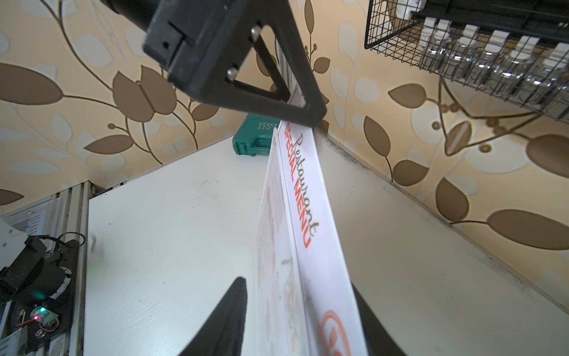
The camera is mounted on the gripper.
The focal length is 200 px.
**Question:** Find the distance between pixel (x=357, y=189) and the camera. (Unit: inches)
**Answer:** 20.7 inches

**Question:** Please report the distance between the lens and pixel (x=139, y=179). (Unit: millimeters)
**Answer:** 618 millimeters

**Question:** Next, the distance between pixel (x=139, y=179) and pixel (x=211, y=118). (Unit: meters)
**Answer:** 0.300 meters

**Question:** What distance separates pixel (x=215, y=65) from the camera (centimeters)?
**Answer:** 9.6 centimeters

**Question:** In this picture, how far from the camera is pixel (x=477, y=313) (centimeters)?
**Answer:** 34.0 centimeters

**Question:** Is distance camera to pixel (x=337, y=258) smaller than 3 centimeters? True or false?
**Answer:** false

